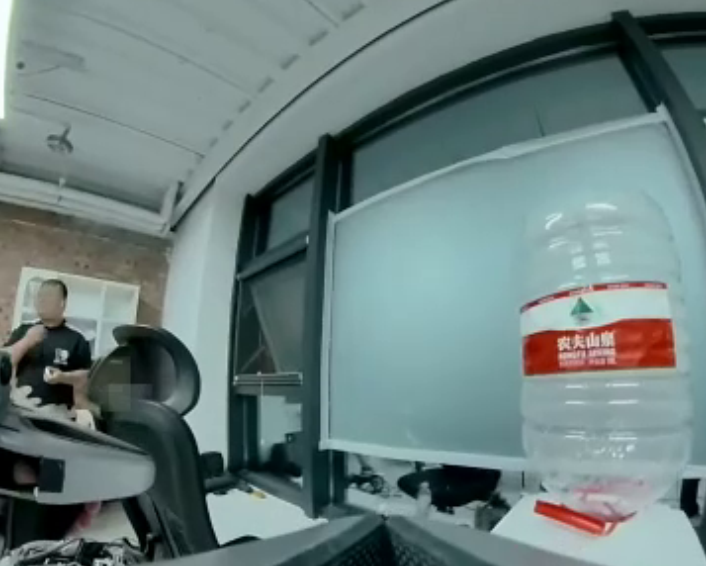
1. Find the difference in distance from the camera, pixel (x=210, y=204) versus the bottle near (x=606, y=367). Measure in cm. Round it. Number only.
203
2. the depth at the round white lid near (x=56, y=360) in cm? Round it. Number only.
round white lid not found
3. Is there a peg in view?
no
